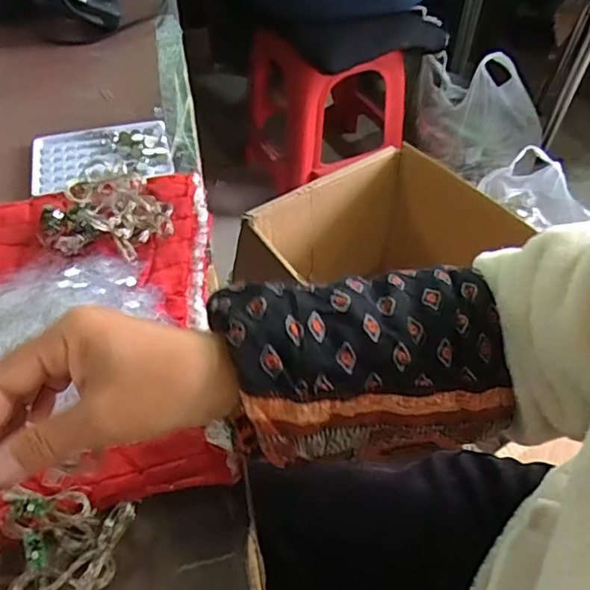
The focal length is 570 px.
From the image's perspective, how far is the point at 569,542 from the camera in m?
0.242

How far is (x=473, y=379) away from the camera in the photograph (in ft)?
1.044

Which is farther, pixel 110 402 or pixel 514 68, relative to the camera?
pixel 514 68

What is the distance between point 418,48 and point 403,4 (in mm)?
114

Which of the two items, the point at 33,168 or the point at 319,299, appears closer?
the point at 319,299

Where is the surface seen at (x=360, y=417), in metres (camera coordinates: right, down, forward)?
(0.035, 0.066, 0.304)

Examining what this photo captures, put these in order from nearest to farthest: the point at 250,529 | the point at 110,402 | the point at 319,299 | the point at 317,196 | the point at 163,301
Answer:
the point at 110,402, the point at 319,299, the point at 250,529, the point at 163,301, the point at 317,196

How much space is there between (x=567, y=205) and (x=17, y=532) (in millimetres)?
1198

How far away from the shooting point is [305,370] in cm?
28.1

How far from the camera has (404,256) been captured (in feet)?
3.185

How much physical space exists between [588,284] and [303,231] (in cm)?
67.0

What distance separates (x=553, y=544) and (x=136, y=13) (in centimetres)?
83.3

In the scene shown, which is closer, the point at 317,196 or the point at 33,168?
the point at 33,168

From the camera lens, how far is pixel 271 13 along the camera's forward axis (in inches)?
50.94

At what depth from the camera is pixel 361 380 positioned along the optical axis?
294 millimetres

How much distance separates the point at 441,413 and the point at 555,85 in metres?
1.829

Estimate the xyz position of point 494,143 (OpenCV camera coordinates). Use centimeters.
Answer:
(55.7, -42.6, 158.9)

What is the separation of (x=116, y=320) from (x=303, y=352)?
93 millimetres

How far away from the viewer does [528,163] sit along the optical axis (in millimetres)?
1164

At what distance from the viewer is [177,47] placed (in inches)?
28.17

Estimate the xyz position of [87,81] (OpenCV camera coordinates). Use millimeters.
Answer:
(-244, -251, 665)

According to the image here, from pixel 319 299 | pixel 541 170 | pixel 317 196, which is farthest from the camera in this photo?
pixel 541 170

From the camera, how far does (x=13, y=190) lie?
0.529 m
